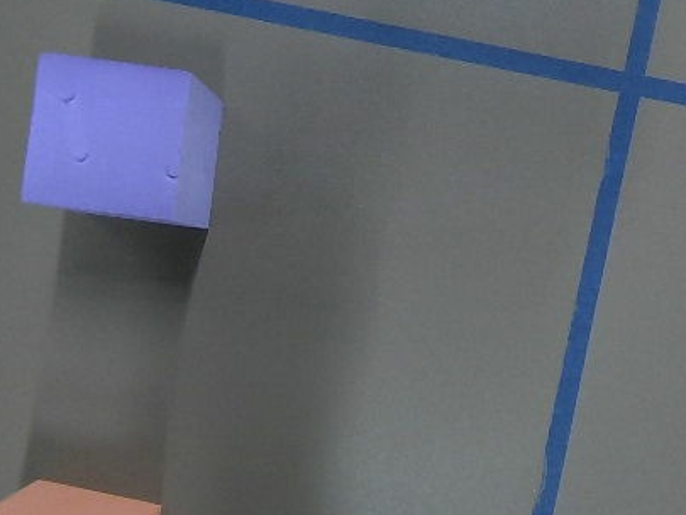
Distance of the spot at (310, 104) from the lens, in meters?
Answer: It's about 0.376 m away.
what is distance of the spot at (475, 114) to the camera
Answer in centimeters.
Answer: Its depth is about 37.1 cm.
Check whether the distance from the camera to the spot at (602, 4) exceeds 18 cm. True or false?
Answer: True.
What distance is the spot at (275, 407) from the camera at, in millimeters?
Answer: The depth is 377 mm.
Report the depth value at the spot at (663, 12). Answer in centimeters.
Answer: Depth: 36.5 cm.
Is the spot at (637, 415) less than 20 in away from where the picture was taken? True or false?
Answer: True.
